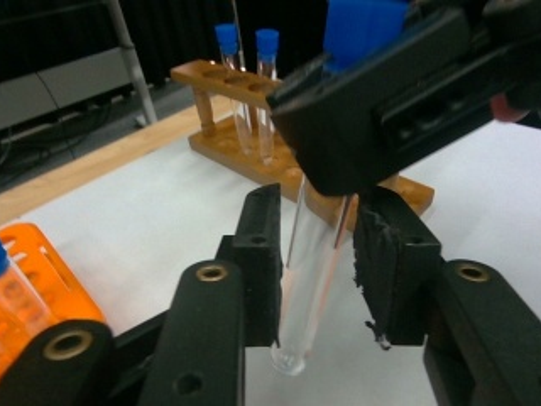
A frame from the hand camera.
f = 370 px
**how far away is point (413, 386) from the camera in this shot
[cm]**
It's roughly 18.6 centimeters from the lens.

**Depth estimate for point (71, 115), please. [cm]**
Approximately 201.5 centimeters.

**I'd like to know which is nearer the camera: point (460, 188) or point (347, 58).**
Point (347, 58) is closer to the camera.

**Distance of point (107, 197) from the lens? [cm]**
Its depth is about 34.6 centimeters.

